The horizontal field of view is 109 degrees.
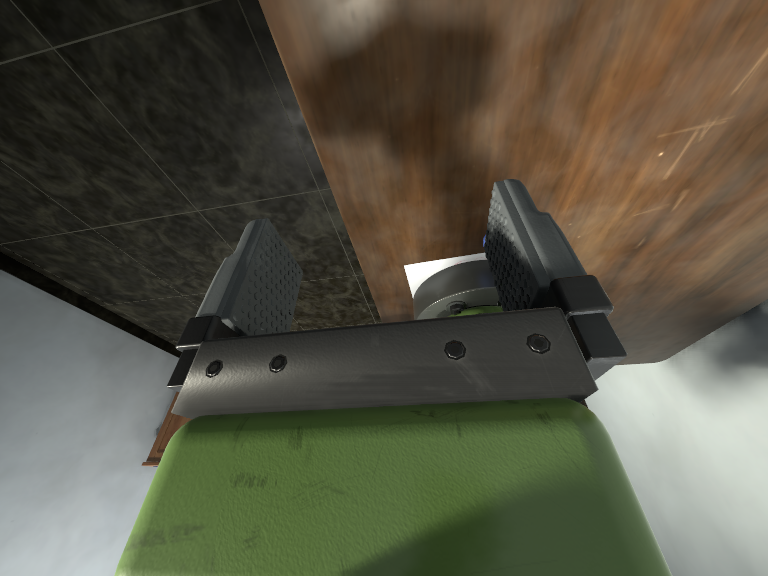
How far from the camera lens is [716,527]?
0.558m

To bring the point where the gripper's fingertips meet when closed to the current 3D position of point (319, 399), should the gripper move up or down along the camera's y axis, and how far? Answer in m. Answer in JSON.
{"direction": "down", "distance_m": 0.050}

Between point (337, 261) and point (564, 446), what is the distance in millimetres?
1460

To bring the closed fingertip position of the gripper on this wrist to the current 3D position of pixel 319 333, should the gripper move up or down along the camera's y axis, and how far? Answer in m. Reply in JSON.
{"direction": "down", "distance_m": 0.037}

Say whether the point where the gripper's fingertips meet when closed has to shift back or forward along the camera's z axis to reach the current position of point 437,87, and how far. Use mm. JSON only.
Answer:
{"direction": "forward", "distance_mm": 73}

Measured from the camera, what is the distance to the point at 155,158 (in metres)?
1.015

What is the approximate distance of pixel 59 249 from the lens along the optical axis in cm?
139.8

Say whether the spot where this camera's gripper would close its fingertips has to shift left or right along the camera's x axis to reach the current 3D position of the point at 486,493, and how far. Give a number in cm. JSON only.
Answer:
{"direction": "right", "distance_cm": 1.8}

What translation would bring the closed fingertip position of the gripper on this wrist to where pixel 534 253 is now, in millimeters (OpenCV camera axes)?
(46, 15, -46)

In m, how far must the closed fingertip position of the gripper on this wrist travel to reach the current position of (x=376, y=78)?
0.142

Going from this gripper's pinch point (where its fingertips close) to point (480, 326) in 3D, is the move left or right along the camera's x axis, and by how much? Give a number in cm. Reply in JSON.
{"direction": "right", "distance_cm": 2.3}

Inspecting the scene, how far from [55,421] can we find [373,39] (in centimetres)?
247.7

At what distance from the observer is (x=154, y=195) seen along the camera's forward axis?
1.142m

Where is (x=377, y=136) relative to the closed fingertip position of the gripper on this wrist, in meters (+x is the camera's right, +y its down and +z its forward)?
(-0.005, -0.101, 0.100)

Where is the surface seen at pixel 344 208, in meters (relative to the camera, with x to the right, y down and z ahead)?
(-0.041, -0.083, 0.288)

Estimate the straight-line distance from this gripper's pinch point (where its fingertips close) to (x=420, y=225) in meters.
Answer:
0.187

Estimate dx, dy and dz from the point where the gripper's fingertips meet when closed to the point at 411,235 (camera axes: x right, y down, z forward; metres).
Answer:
(0.032, -0.035, 0.189)

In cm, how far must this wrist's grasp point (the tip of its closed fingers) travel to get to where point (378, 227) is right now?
18.5

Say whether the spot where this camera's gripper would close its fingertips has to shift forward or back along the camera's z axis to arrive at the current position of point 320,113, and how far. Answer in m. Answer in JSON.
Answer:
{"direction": "forward", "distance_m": 0.087}

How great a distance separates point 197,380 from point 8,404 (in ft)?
7.680
